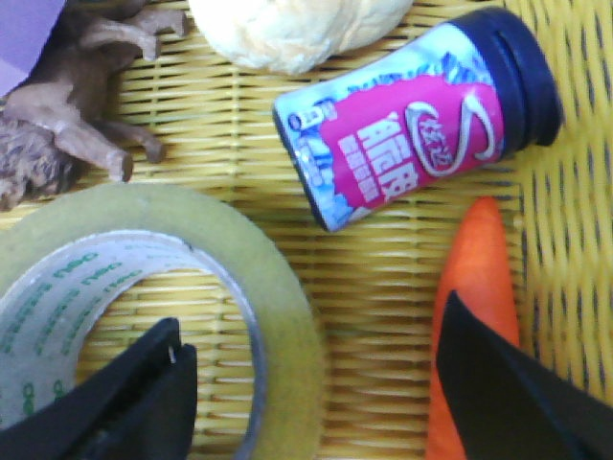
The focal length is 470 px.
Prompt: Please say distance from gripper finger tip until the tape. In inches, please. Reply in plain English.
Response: The distance separating the tape from the fingertips is 0.7 inches.

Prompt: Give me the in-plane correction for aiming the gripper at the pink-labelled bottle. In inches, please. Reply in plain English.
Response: Depth aside, aligning with the pink-labelled bottle needs a move of 1.2 inches right and 1.9 inches up.

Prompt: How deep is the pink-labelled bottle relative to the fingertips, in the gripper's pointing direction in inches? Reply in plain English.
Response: Along where the gripper points, the separation between its tips and the pink-labelled bottle is 1.8 inches.

